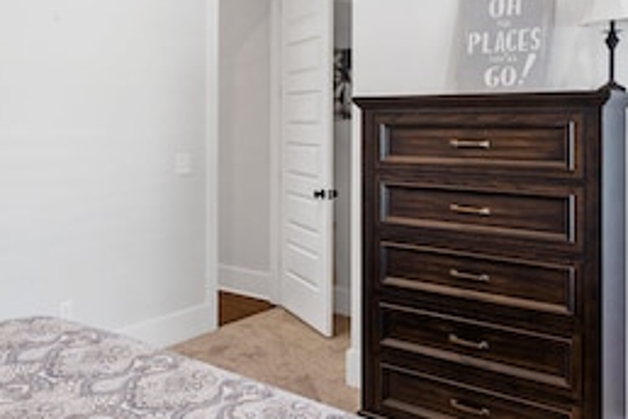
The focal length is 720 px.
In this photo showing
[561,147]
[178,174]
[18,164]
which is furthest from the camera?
[178,174]

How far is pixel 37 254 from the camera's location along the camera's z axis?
10.3 feet

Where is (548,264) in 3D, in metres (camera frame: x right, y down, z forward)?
(0.75, 0.16, 2.59)

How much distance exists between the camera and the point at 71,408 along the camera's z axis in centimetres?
150

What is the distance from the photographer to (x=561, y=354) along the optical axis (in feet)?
8.59

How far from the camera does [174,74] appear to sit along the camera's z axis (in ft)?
12.4

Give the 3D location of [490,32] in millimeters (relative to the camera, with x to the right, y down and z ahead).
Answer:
(695, -730, 3010)

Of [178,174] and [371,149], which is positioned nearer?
[371,149]

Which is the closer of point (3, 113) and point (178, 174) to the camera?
point (3, 113)

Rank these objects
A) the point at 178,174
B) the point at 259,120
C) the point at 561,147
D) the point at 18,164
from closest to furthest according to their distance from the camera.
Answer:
the point at 561,147
the point at 18,164
the point at 178,174
the point at 259,120

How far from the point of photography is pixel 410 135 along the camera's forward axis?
2764 millimetres

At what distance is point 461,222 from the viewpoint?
2716mm

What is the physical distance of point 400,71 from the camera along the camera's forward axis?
3.29m

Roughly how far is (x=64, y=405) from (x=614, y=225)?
1974mm

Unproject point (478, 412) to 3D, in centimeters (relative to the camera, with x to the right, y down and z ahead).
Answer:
(55, 69, 279)

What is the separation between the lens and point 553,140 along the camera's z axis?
2520 millimetres

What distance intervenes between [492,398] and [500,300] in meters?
0.35

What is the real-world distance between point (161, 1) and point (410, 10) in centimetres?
132

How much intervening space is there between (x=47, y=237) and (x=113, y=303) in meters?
0.56

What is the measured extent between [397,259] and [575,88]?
94cm

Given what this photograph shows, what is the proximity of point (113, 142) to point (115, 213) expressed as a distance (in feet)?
1.17

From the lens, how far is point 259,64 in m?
5.06
